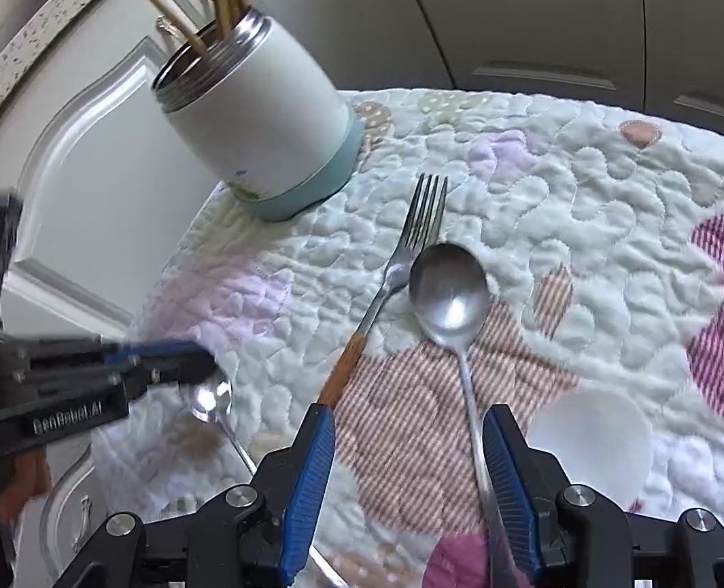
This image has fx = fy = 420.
What depth does the camera see the spot at pixel column 451, row 372 at? (Unit: millimetres) No need to be exact. Digits only.
Answer: 189
What depth does the camera see the spot at pixel column 124, row 211 at? (Unit: millimetres) No need to be exact. Digits only.
Answer: 444
What depth does the camera see the spot at pixel column 685, row 83 at? (Unit: millimetres) No need to be exact. Digits only.
Answer: 543
What depth does the camera see the spot at pixel column 433, row 385 at? (Unit: millimetres) No need to be exact. Digits only.
Answer: 190
What depth does the camera see the spot at pixel column 264, row 548 at? (Unit: millimetres) No need to be exact. Digits only.
Answer: 66
